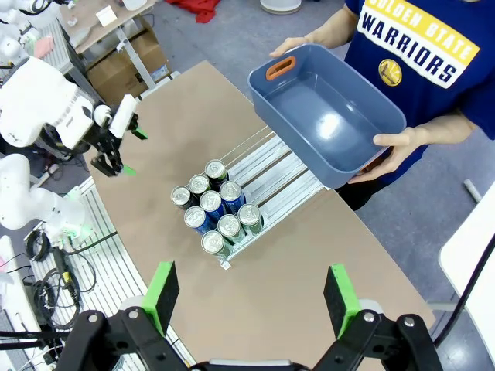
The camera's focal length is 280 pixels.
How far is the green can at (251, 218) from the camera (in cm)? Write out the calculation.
Actual span ≈ 4.7 cm
Edge pixels: (241, 223), (260, 214)
Span in pixels = √((260 − 241)² + (223 − 214)²) = 21 px
Distance = focal length × actual span ÷ span in pixels = 280 × 4.7 ÷ 21 = 62.7 cm
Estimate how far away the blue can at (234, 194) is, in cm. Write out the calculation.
Actual span ≈ 4.7 cm
Edge pixels: (224, 201), (241, 190)
Span in pixels = √((241 − 224)² + (201 − 190)²) = 20 px
Distance = focal length × actual span ÷ span in pixels = 280 × 4.7 ÷ 20 = 65.8 cm
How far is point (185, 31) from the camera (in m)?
2.280
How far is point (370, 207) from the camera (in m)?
1.643
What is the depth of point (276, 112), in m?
0.490
